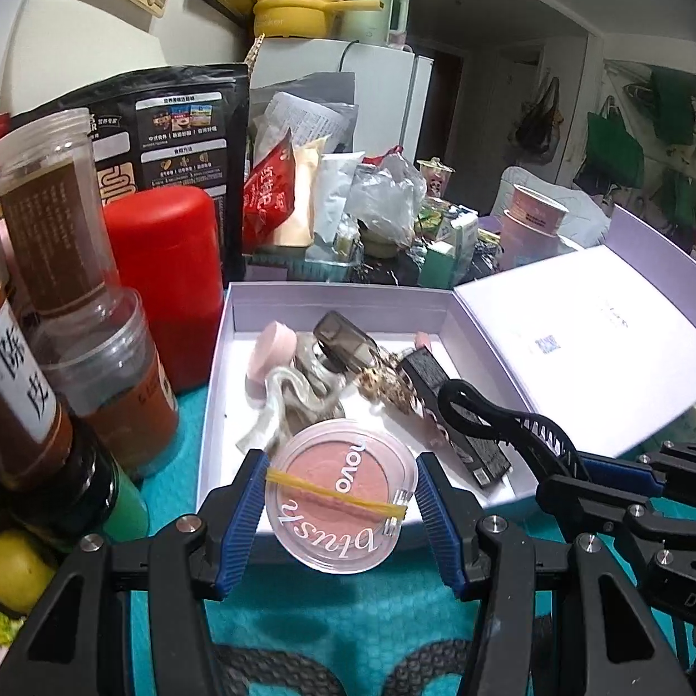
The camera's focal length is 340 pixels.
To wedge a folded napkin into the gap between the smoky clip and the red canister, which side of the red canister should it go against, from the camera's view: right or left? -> Right.
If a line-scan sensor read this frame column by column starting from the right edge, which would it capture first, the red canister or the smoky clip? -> The smoky clip.
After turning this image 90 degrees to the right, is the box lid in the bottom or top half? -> Bottom.
